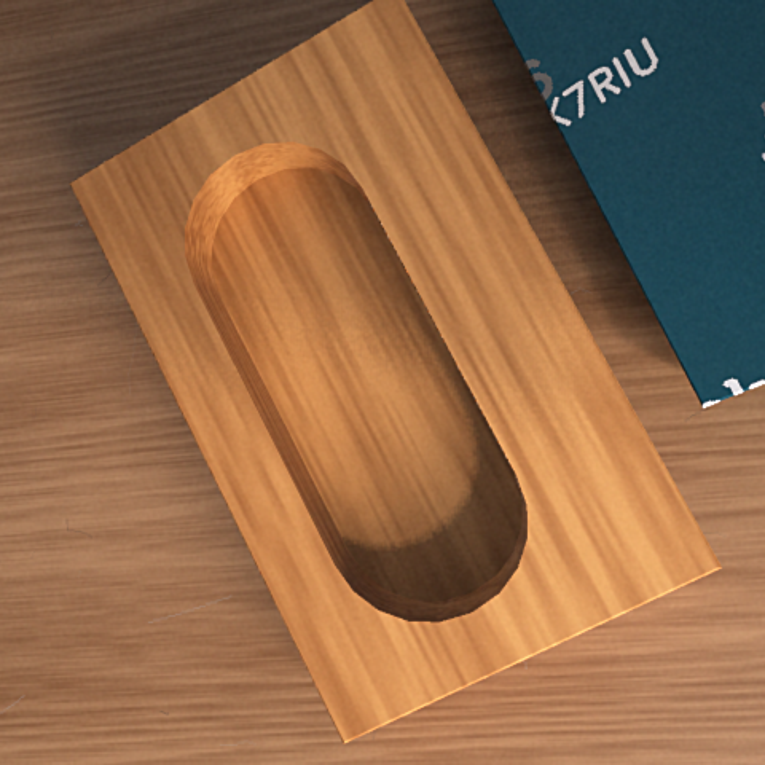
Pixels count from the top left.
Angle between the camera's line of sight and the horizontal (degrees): 83
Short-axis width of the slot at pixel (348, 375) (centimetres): 4.1
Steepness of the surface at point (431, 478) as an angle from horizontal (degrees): 0
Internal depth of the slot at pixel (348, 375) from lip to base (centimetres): 1.8
